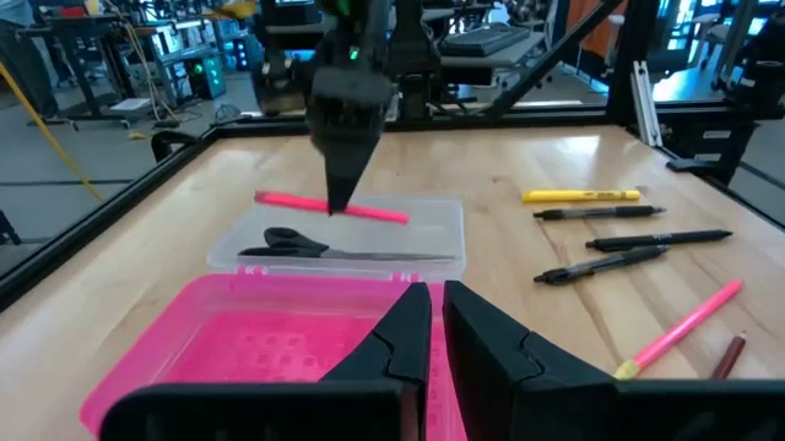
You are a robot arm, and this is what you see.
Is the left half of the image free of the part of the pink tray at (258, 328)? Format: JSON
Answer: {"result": "no"}
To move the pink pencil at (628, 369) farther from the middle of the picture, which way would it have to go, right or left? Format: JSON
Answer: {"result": "right"}
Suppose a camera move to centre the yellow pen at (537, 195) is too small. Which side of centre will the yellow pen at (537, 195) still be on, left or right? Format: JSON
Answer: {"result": "right"}
